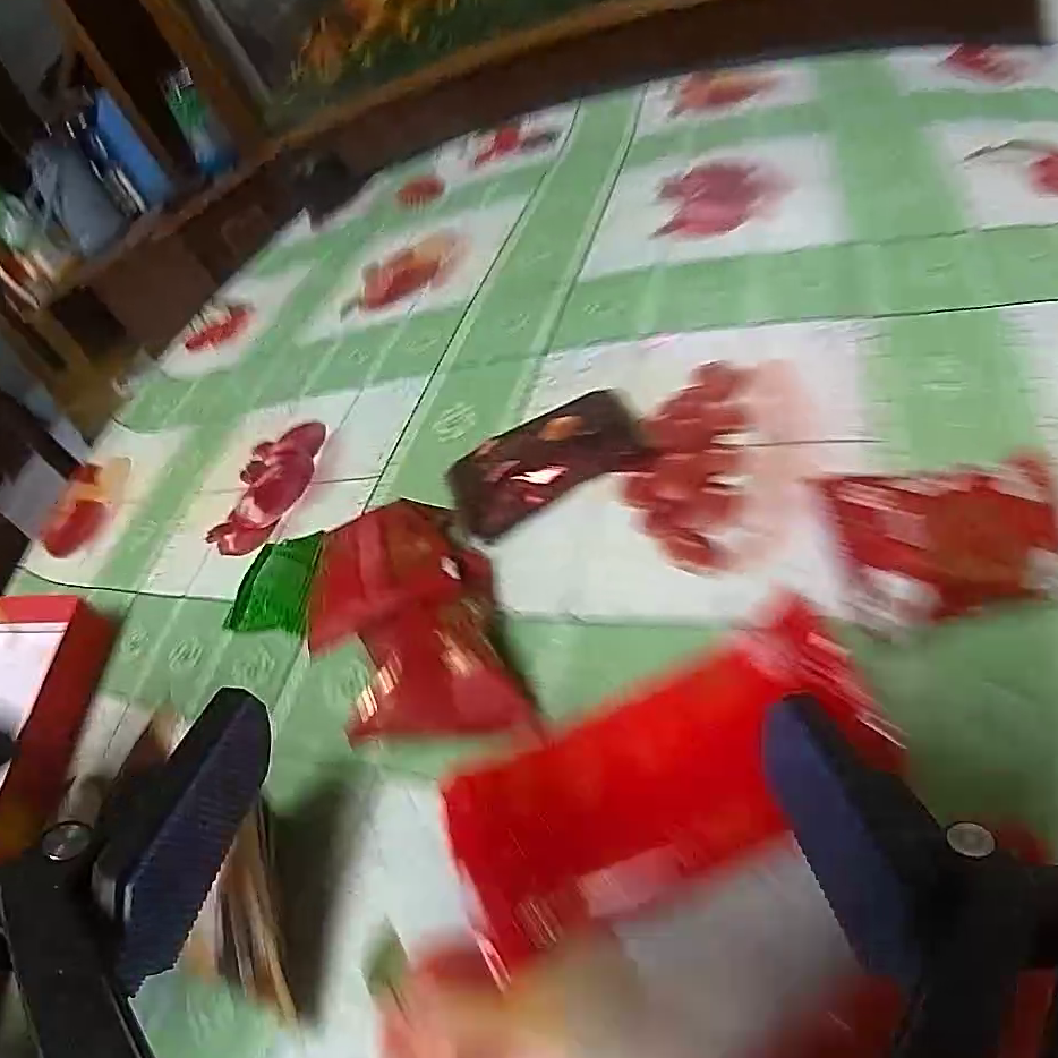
Suppose the small green sachet at pixel (275, 587) leans over sideways onto the blurred flat red packet at pixel (630, 802). Which side of the small green sachet at pixel (275, 587) should be propped, right or left, camera's view? -> right
If I want to set a napkin beside the blurred flat red packet at pixel (630, 802) on the side facing the small green sachet at pixel (275, 587), which side of the blurred flat red packet at pixel (630, 802) is that in the image, left or right? -> left
If the photo were read like a map with north at the top, which of the small green sachet at pixel (275, 587) or the blurred flat red packet at pixel (630, 802) would be further south? -> the blurred flat red packet
